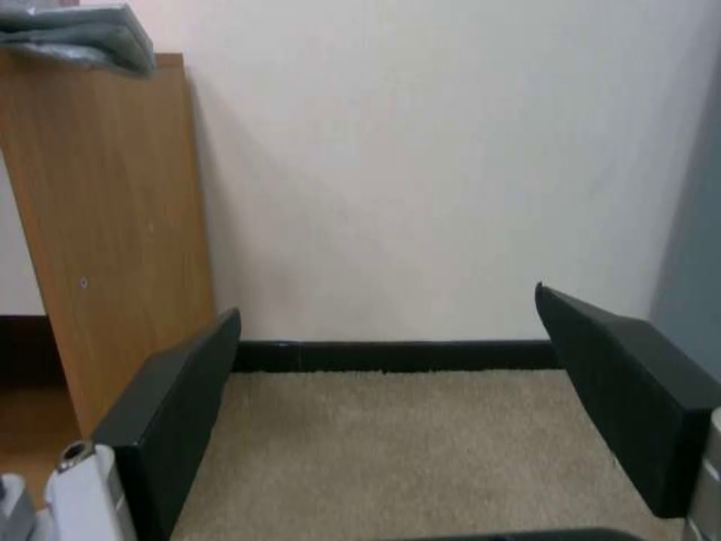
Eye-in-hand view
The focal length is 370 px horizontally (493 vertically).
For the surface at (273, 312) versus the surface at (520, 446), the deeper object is the surface at (273, 312).
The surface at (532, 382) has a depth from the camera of 762 millimeters.
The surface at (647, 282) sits 767 millimeters from the camera.
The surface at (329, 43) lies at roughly 599 millimeters from the camera.
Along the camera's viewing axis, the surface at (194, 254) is 608 millimeters out.
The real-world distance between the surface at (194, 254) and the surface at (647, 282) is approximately 910 millimeters.
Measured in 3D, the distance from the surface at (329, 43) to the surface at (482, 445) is 582 millimeters.
